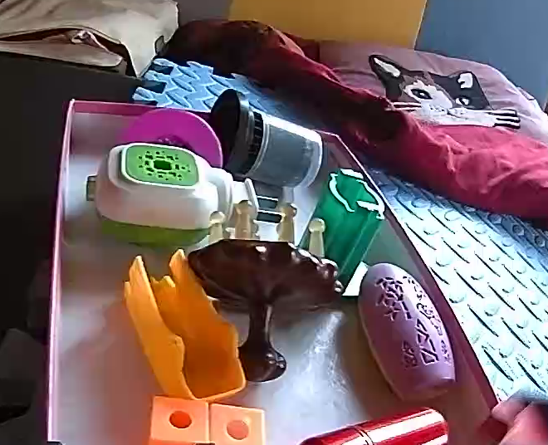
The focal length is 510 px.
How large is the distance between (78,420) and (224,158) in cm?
17.8

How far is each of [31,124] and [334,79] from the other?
283mm

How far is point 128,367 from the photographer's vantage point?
0.622 feet

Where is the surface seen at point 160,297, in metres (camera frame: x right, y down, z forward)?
(-0.045, 0.030, 0.197)

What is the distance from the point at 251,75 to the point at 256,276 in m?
0.37

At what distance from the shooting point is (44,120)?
1.181ft

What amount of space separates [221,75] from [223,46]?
234mm

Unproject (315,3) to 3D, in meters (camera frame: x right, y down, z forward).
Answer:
(0.106, -0.438, 0.962)

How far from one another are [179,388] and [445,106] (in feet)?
2.50

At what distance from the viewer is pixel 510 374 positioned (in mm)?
283

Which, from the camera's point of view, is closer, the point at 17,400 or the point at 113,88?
the point at 17,400

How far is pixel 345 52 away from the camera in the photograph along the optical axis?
0.92 metres

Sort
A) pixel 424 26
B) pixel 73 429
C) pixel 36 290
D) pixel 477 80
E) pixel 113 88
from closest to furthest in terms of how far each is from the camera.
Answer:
pixel 73 429 → pixel 36 290 → pixel 113 88 → pixel 477 80 → pixel 424 26

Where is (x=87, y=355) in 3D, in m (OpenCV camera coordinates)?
(-0.073, 0.053, 0.187)

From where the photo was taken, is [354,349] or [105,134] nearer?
[354,349]

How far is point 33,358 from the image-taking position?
18.0 centimetres

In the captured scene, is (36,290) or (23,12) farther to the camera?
(23,12)

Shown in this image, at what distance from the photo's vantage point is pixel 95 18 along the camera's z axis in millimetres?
582

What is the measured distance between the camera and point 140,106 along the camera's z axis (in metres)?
0.31

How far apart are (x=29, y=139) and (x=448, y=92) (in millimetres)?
729

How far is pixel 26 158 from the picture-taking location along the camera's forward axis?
0.31m

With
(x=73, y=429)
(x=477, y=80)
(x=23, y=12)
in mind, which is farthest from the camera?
(x=477, y=80)

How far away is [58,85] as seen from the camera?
1.389 ft
